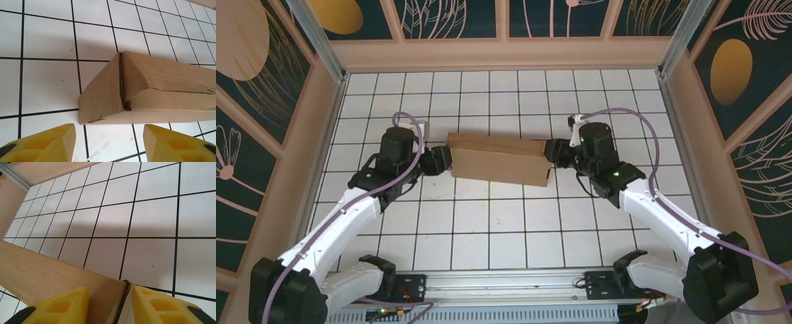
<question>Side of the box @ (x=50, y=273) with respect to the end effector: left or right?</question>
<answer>left</answer>
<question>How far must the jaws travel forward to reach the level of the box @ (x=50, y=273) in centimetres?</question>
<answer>4.5</answer>
